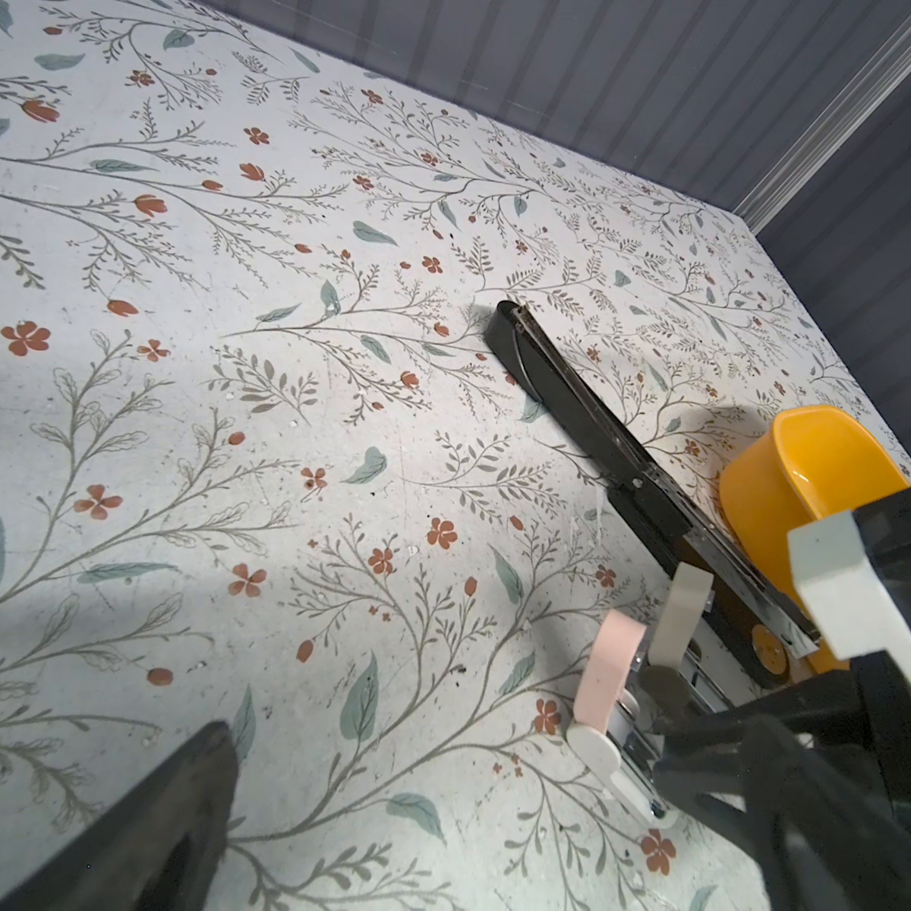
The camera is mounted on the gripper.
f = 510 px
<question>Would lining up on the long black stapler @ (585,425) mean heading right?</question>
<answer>yes</answer>
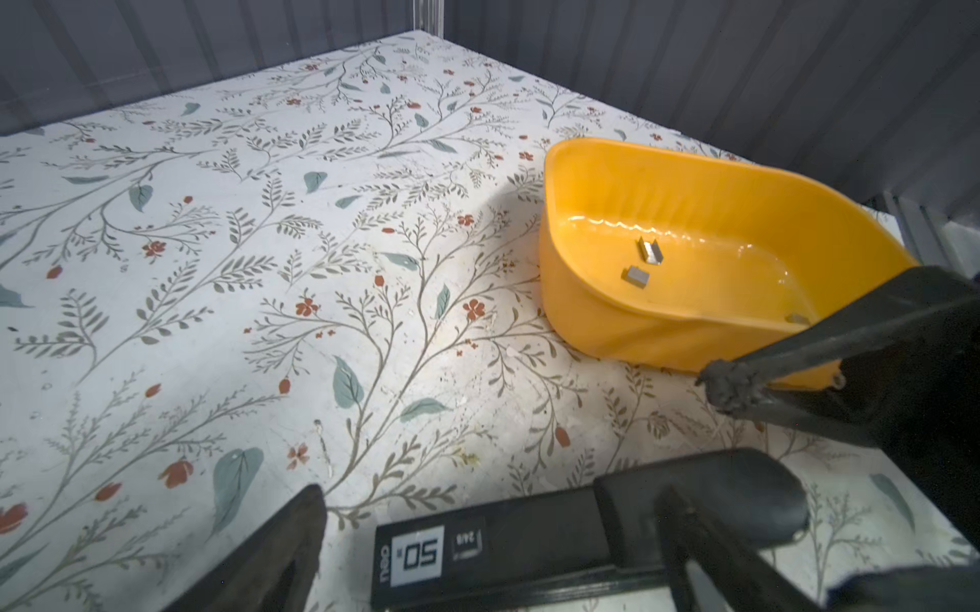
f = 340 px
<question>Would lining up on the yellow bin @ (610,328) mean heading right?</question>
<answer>yes</answer>
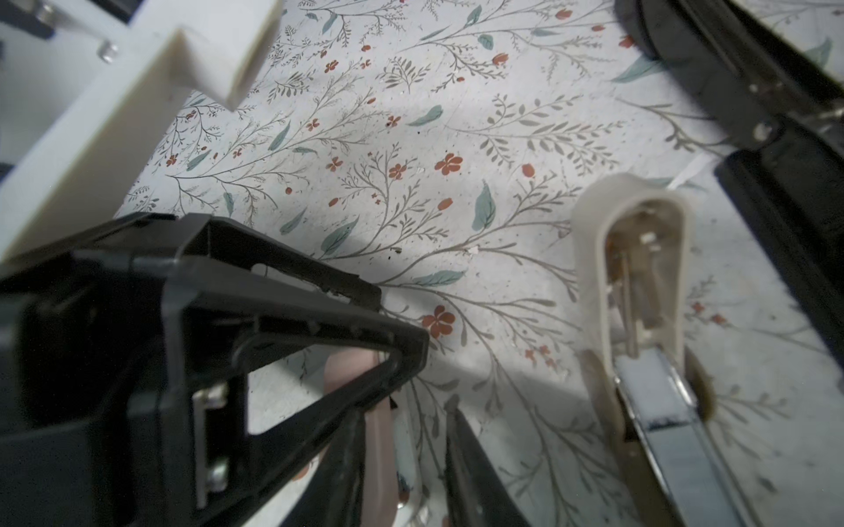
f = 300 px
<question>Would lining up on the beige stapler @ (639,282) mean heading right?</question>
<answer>yes</answer>
